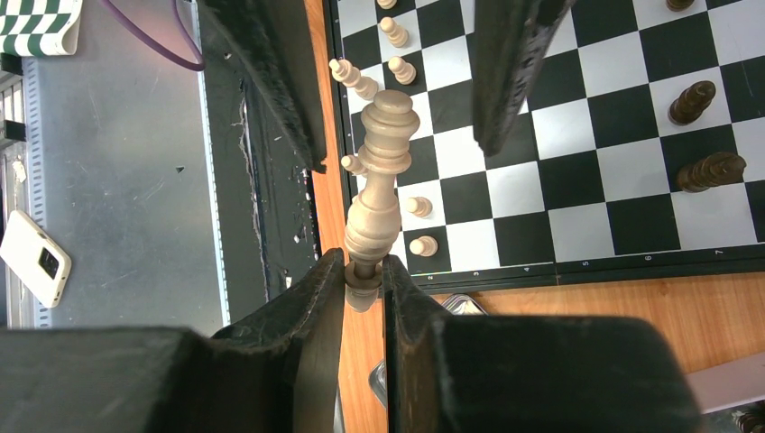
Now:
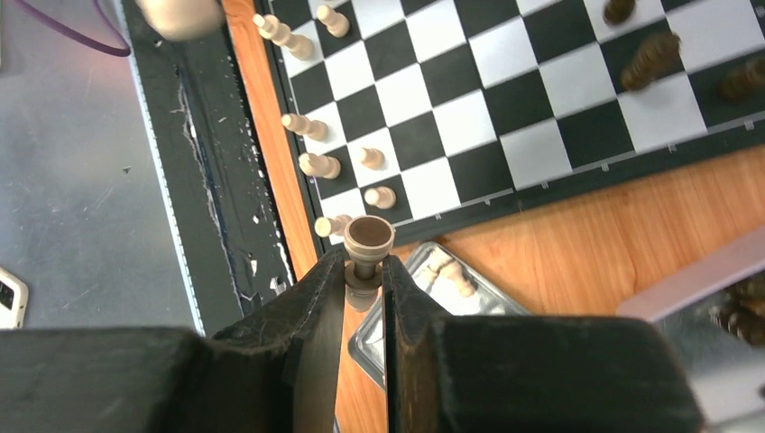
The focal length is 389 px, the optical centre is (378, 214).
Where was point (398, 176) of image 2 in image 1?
[443, 227]
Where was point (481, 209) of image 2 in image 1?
[519, 273]
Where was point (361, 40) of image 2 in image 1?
[425, 90]
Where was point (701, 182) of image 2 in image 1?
[743, 287]
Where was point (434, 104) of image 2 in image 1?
[488, 166]
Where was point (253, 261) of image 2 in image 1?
[288, 277]
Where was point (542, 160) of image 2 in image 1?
[586, 239]
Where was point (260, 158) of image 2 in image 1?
[309, 181]
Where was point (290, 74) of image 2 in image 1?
[352, 111]
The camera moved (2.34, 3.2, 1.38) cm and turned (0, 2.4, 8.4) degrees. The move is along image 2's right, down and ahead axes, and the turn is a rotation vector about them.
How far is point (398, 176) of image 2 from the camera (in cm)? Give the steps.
In image 1: (443, 227)
Lens distortion: small
Corrected for the turn = (443, 227) rotated by (0, -2.4, -8.4) degrees = (428, 219)
Shift in y = 219 - 176 = 43 px
Pixels from centre = 219 - 214 = 5 px
Depth = (focal length * move down - pixels from centre * move ahead) / shift = (389 * 3.2 - 5 * 1.38) / 43 = (1244.8 - 6.9) / 43 = 1237.9 / 43 = 28.8 cm
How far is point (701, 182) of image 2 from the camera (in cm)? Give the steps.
In image 1: (743, 287)
Lens distortion: small
Corrected for the turn = (743, 287) rotated by (0, -2.4, -8.4) degrees = (720, 233)
Shift in y = 233 - 182 = 51 px
Pixels from centre = 233 - 214 = 19 px
Depth = (focal length * move down - pixels from centre * move ahead) / shift = (389 * 3.2 - 19 * 1.38) / 51 = (1244.8 - 26.22) / 51 = 1218.58 / 51 = 23.9 cm
